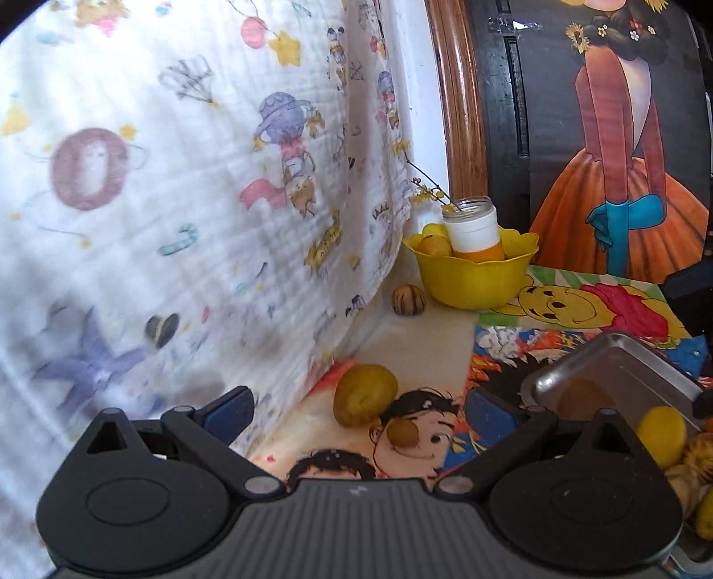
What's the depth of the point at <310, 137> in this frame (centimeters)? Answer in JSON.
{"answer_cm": 20.1}

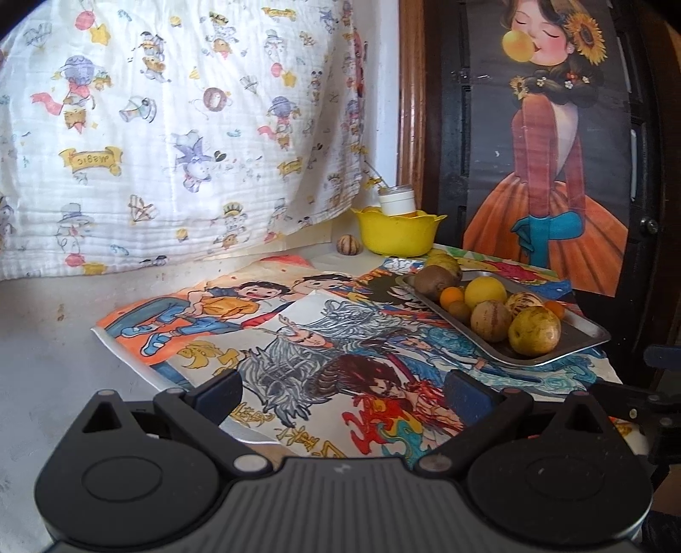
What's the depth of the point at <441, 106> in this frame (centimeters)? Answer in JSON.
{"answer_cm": 88.8}

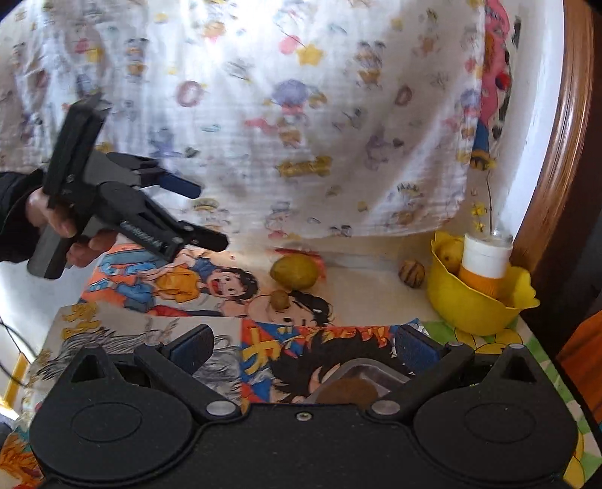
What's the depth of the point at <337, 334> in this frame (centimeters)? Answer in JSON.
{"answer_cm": 36.1}

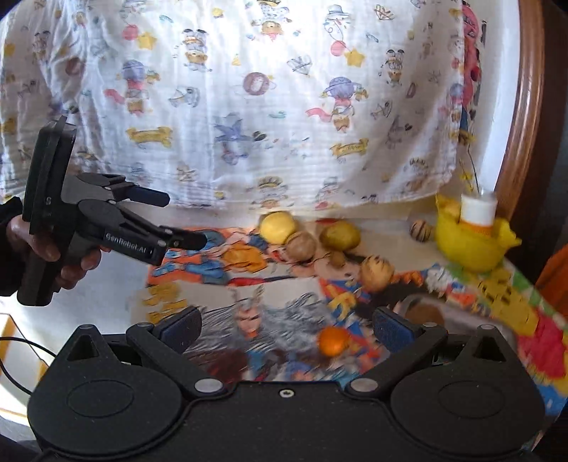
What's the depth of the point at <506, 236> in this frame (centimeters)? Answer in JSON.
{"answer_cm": 44.2}

